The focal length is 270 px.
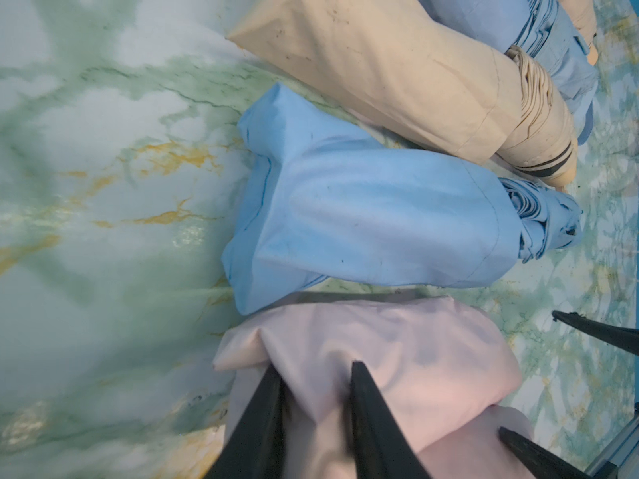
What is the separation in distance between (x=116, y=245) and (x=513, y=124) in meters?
0.219

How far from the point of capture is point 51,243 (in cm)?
8.6

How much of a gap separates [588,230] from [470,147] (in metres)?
0.356

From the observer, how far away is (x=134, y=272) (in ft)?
0.323

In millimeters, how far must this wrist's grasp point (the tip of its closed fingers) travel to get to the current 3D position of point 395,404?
36

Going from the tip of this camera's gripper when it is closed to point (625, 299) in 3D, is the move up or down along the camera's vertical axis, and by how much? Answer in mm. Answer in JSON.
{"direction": "down", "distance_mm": 53}

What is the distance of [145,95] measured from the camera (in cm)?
9.7

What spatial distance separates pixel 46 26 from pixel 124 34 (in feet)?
0.071

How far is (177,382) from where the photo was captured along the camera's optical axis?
0.357 feet

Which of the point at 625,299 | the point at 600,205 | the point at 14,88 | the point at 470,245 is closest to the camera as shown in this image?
the point at 14,88

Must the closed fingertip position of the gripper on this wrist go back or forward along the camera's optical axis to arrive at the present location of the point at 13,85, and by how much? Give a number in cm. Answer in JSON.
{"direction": "back", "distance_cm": 1.9}

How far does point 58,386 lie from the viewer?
3.50 inches

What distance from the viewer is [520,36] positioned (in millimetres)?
189

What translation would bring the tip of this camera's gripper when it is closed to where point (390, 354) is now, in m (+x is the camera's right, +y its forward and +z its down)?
(0.032, 0.016, -0.002)

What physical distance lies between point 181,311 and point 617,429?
71.8 cm

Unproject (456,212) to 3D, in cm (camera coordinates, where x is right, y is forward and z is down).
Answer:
(6.5, 13.1, -1.2)

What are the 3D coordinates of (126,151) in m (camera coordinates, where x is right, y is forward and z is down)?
(-0.072, 0.095, -0.031)

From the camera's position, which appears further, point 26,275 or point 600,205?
point 600,205

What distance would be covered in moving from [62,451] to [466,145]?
0.225 meters

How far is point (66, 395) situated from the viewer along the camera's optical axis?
90 mm

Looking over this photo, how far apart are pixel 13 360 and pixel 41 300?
18mm

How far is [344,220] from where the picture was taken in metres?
0.102

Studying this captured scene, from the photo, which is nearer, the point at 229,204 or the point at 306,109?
the point at 306,109

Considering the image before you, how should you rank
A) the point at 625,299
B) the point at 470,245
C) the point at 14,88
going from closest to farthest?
1. the point at 14,88
2. the point at 470,245
3. the point at 625,299

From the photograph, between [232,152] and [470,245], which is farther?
[470,245]

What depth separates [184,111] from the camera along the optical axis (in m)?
0.105

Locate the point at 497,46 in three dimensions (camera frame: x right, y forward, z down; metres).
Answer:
(0.115, 0.173, -0.118)
